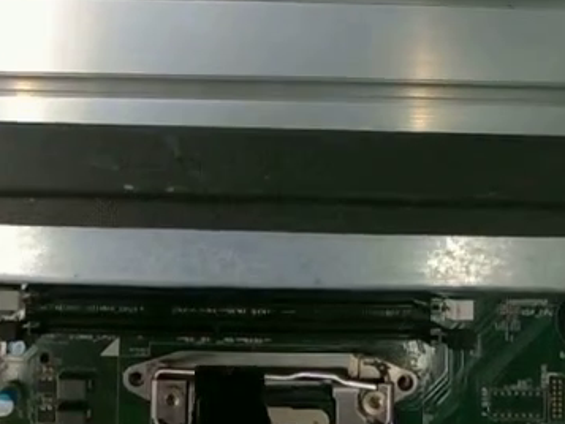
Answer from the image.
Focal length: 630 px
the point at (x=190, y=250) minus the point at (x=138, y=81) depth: -17 cm.
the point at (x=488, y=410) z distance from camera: 24 cm.
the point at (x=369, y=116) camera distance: 26 cm.
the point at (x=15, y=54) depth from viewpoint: 23 cm.
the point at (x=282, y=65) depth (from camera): 25 cm.
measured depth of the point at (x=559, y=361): 24 cm.
